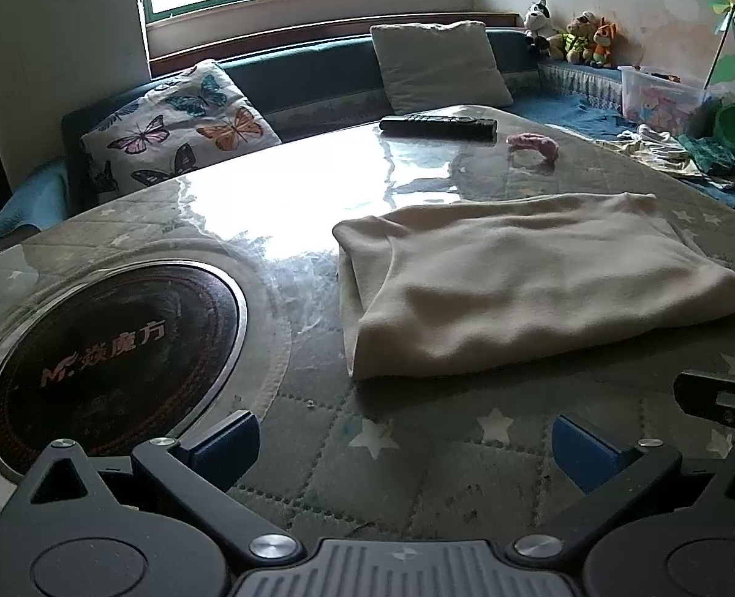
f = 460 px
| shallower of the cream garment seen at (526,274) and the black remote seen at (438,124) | the cream garment |
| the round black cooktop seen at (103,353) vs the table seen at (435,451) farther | the round black cooktop |
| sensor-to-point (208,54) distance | 196.4 centimetres |
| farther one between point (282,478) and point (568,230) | point (568,230) |
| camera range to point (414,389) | 24.5 centimetres |
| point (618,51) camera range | 178.0 centimetres |
